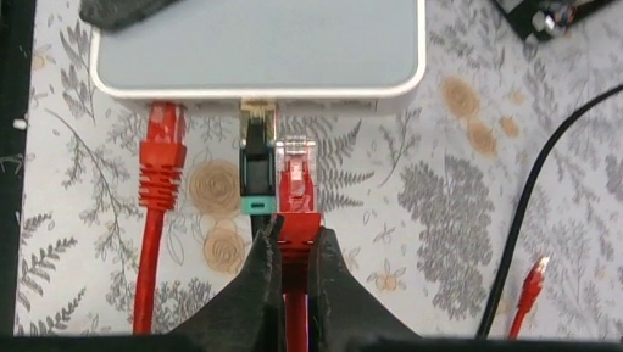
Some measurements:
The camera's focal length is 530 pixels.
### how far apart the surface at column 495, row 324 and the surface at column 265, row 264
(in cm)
I get 32.6 centimeters.

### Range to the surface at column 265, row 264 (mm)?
It's about 112 millimeters away.

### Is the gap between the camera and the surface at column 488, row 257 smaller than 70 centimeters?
yep

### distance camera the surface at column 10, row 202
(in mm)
Depth: 289 millimeters.

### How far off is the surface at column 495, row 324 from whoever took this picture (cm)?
Its depth is about 39.0 centimeters.

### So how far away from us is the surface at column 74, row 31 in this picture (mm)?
Approximately 342 millimeters.

